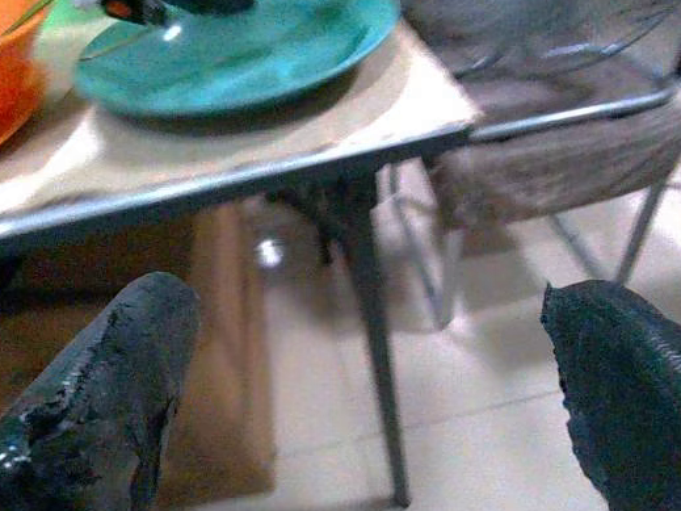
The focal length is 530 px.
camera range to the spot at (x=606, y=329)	7.8 centimeters
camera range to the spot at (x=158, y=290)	8.6 centimeters
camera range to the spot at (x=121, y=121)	36.5 centimeters
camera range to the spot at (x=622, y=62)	90.5 centimeters
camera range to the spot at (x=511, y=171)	80.3 centimeters
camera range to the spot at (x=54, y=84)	42.5 centimeters
